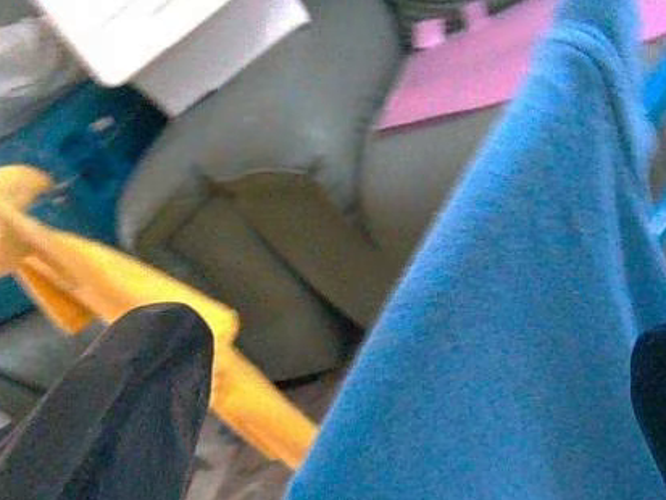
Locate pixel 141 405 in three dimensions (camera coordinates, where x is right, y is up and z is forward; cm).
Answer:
(-2.2, -1.8, 7.4)

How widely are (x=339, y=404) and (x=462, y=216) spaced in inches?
1.52

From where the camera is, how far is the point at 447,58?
1060mm

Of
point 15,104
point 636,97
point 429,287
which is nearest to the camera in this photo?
point 429,287

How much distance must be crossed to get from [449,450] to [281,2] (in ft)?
3.560

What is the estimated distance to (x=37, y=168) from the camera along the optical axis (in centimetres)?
104.9

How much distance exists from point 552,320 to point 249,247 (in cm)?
95.0

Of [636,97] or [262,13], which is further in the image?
[262,13]

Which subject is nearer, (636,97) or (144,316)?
(144,316)

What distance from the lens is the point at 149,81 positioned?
43.23 inches

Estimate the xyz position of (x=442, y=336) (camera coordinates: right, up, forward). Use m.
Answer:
(0.018, -0.014, 0.108)

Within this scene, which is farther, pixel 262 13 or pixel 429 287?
pixel 262 13

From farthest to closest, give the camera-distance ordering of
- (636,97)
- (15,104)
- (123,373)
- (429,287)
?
(15,104)
(636,97)
(429,287)
(123,373)

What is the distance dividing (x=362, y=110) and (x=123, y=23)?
0.389 meters

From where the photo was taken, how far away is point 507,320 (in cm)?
11.2

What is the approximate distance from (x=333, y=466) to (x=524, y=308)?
0.044 metres

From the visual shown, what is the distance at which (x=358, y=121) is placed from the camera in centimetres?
98.0

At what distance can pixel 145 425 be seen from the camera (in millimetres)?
75

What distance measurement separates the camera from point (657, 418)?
3.61 inches

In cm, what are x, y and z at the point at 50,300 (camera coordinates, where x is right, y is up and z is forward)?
(-35.7, -6.6, 85.0)

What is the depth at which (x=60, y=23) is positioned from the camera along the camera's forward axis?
1.046 metres

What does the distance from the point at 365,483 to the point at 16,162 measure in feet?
3.607

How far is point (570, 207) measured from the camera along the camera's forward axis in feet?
0.389
